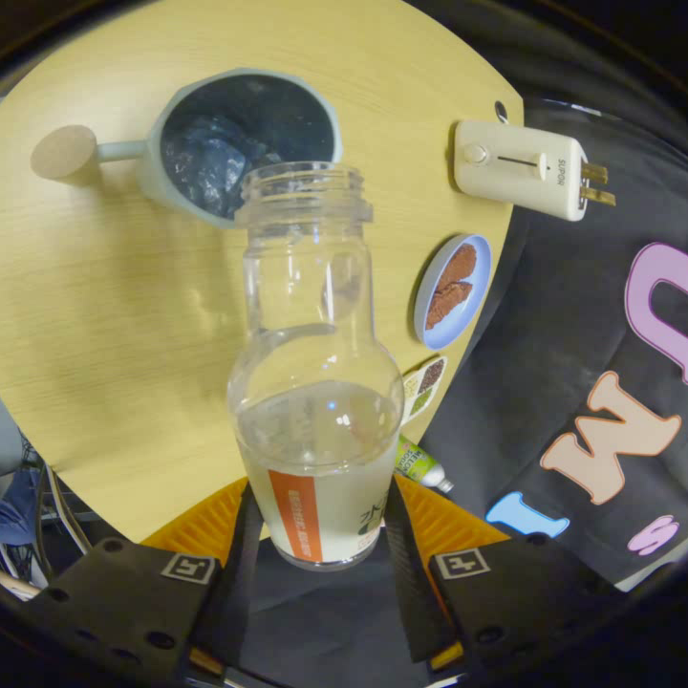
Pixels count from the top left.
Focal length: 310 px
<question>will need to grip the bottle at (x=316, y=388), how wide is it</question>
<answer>2.0 in</answer>
